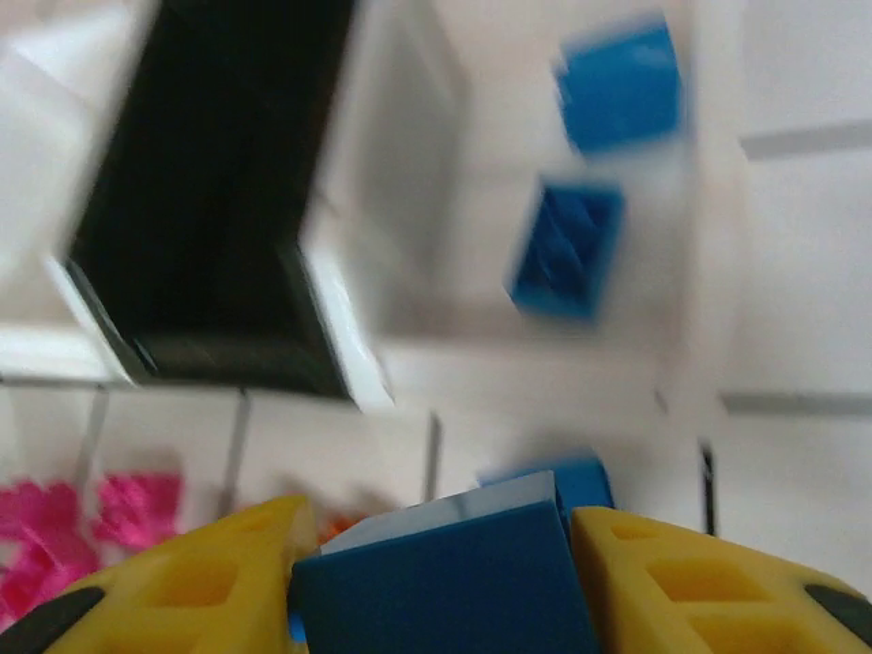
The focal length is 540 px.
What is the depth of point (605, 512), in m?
0.082
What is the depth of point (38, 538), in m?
0.249
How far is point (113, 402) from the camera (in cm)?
29.0
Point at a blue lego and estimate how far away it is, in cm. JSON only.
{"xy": [450, 579], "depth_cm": 6.4}
